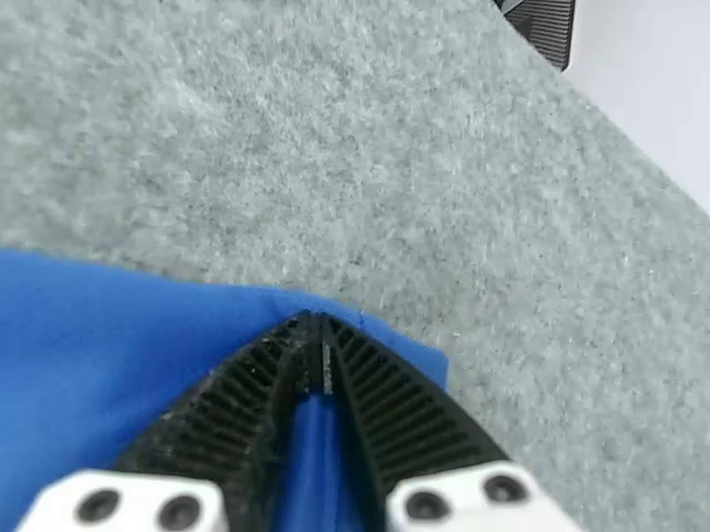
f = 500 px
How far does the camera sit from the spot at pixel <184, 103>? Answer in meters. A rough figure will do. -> 0.12 meters
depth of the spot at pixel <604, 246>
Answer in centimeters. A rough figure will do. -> 19 centimeters
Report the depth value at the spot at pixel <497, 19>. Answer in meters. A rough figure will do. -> 0.19 meters
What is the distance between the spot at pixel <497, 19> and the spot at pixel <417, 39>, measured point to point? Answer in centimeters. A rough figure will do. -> 4 centimeters
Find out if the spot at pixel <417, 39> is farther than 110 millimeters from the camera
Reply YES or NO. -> YES
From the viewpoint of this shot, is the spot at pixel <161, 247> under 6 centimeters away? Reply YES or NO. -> NO
